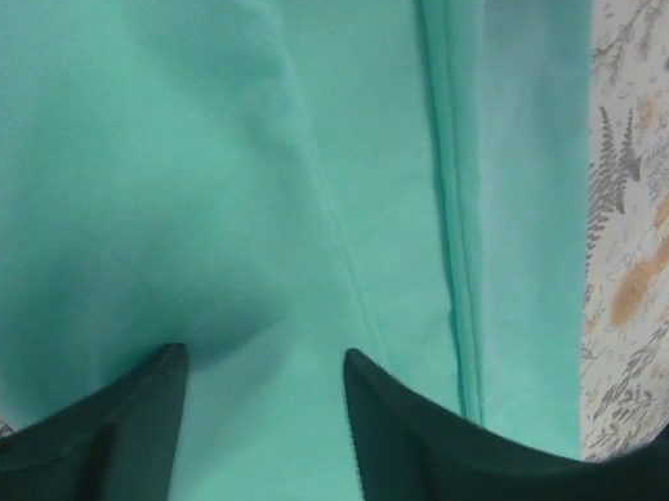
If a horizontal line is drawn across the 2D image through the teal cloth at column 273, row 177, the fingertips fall below it.
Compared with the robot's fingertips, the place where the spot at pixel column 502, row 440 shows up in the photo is lower.
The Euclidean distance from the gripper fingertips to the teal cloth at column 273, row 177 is 0.054 m.
